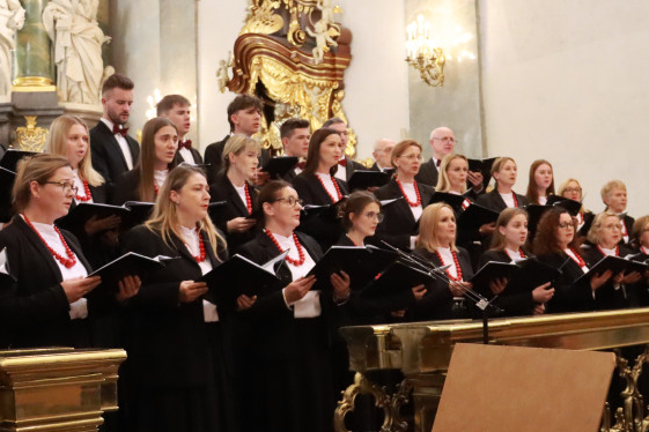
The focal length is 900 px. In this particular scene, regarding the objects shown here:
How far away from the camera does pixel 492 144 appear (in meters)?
10.2

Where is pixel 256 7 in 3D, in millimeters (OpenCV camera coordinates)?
(-863, -2669, 11768)

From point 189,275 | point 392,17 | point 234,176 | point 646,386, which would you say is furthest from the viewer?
point 392,17

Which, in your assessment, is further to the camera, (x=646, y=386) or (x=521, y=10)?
(x=521, y=10)

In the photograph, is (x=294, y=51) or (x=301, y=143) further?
(x=294, y=51)

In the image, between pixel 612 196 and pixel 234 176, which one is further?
pixel 612 196

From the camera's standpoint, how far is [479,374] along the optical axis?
2306 mm

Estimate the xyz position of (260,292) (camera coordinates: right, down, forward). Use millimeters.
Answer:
(-272, 333, 3902)

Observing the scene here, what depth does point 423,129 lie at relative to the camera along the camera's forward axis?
424 inches

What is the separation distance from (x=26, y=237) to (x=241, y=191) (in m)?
1.71

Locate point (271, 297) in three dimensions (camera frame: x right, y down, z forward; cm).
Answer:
(-24, 37, 414)

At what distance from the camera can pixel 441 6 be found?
10.6 meters

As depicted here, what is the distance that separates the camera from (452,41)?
10454 mm

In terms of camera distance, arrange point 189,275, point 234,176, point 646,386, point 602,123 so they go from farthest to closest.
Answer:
point 602,123 > point 646,386 > point 234,176 > point 189,275

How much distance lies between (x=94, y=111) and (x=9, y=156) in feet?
31.3

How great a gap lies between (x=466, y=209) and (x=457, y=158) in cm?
62

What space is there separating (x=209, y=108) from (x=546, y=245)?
926 centimetres

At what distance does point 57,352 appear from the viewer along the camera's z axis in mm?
2590

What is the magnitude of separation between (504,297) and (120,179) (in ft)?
7.44

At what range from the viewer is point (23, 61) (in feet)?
44.4

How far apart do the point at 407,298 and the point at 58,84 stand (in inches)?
419

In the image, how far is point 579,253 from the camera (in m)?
5.92

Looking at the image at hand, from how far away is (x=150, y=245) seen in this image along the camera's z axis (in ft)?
13.1
